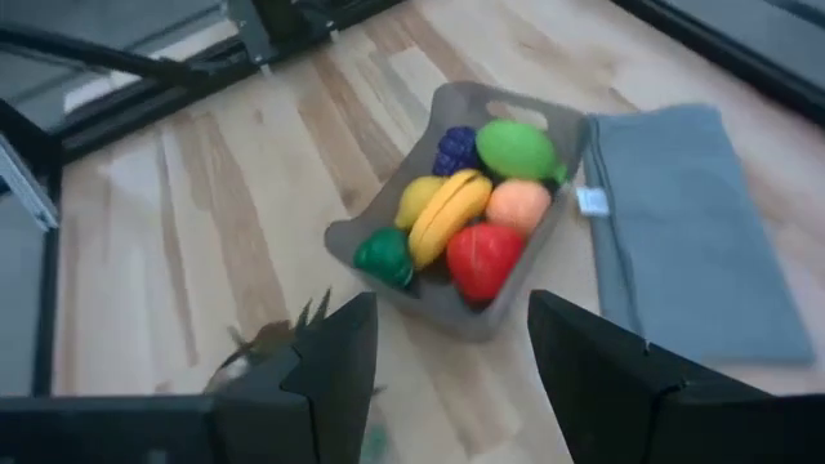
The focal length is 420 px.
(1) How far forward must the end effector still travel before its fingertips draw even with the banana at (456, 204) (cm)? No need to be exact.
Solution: 22 centimetres more.
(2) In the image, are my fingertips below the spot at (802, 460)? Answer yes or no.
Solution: No.
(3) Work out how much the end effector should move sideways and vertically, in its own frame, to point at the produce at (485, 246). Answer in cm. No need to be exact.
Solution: Move 4 centimetres to the right and 6 centimetres down.
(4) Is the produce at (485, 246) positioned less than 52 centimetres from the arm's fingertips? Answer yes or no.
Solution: Yes.
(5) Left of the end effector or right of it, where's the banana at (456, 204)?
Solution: Right, I think.
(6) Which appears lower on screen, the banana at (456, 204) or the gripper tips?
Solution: In the image, the gripper tips appear lower than the banana at (456, 204).
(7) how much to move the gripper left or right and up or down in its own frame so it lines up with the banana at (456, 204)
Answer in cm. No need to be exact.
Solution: The alignment correction needed for the banana at (456, 204) in the end effector's frame is 2 centimetres to the right and 4 centimetres down.
